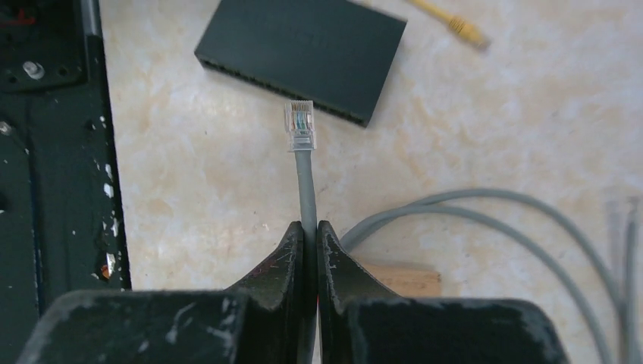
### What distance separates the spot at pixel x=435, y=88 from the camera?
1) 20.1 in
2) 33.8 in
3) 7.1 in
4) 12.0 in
4

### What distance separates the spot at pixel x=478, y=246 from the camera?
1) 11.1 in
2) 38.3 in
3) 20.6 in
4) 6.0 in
1

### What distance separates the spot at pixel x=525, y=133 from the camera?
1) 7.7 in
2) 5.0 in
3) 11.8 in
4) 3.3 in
3

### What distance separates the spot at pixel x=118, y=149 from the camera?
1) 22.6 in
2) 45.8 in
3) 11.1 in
3

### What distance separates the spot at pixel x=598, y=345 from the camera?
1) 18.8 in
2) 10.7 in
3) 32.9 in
2

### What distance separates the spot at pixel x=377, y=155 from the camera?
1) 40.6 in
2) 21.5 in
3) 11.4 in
3

